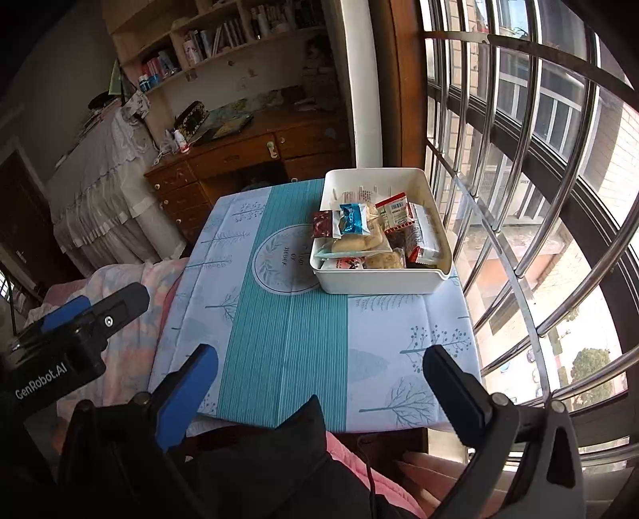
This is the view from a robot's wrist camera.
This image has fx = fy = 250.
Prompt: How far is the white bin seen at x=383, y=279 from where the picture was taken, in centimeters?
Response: 38.9 cm

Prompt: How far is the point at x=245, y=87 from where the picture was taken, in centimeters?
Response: 114.3 cm

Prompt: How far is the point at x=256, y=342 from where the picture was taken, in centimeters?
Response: 43.1 cm

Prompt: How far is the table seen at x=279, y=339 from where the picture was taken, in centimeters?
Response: 42.7 cm

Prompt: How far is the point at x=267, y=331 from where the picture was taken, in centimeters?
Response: 44.1 cm

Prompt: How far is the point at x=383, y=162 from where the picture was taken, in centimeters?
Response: 92.0 cm

